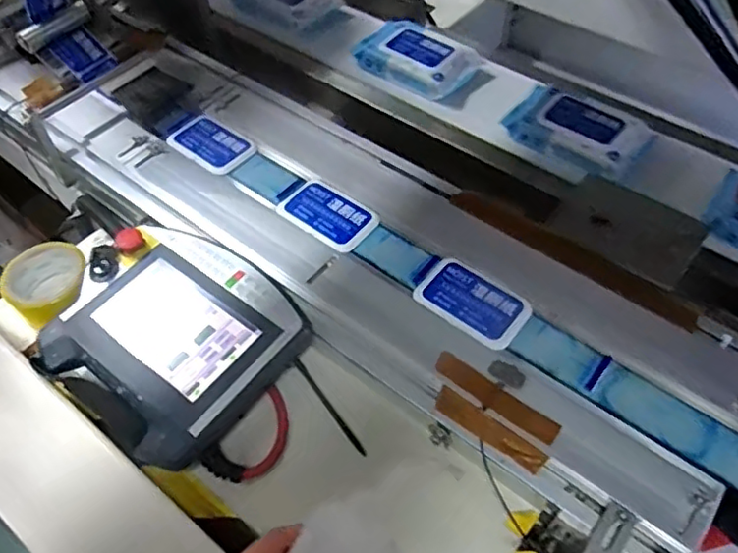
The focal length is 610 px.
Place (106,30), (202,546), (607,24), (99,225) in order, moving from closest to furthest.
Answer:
1. (202,546)
2. (99,225)
3. (106,30)
4. (607,24)

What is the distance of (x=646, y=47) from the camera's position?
118.6 centimetres

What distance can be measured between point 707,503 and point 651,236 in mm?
296

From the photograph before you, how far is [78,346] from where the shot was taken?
1.971 ft

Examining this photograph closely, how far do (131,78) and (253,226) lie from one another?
28.7 cm

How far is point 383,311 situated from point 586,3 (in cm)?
82.7

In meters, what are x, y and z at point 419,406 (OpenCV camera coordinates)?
(0.048, 0.123, 0.582)

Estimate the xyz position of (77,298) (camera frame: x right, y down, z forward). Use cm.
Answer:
(-29.6, 2.2, 62.0)

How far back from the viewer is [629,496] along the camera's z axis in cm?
51.6

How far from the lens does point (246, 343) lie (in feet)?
1.905

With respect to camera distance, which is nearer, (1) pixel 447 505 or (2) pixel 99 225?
(1) pixel 447 505

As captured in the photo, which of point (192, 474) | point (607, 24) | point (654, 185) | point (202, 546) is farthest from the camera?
point (607, 24)

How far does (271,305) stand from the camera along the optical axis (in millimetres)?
593

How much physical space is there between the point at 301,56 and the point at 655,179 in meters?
0.589

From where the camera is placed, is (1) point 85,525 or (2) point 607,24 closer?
(1) point 85,525

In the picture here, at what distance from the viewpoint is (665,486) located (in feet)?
1.696

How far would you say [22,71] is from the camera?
88.3 centimetres

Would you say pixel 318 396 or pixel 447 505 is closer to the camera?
pixel 447 505

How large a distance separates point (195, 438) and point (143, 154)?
1.315ft

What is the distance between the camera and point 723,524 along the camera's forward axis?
21.60 inches

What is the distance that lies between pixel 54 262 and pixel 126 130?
0.194 m

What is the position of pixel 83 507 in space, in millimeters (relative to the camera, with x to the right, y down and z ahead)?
(-255, 206, 547)

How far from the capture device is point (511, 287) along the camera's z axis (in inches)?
25.22
